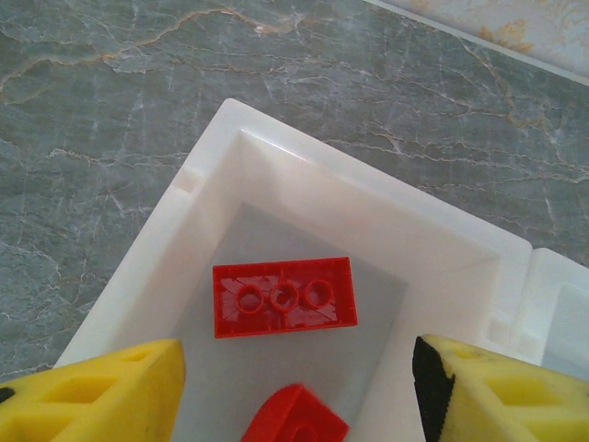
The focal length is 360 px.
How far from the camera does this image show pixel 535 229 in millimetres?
214

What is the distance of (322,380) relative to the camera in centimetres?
17.6

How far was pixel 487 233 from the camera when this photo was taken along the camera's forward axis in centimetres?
12.4

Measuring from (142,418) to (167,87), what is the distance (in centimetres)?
19.0

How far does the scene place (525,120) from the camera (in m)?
0.237

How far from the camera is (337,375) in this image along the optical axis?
178 mm

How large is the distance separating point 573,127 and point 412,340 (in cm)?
19.6

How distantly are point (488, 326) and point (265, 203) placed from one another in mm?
109

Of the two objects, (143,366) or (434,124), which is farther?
(434,124)

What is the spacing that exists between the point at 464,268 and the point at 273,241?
9.3cm

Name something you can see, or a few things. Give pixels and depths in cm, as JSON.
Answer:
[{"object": "red brick", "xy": [283, 296], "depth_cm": 16.4}]

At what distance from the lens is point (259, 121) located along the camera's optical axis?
0.127 m

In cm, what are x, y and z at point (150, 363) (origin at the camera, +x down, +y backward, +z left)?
(3.1, -7.8, 3.0)

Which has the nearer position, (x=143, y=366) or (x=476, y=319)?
(x=143, y=366)

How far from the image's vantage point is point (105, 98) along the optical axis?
0.209 m

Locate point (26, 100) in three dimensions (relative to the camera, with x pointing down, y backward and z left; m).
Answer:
(-0.069, -0.204, 0.150)

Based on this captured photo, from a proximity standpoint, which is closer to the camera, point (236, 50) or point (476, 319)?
point (476, 319)

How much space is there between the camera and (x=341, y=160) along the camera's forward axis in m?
0.126
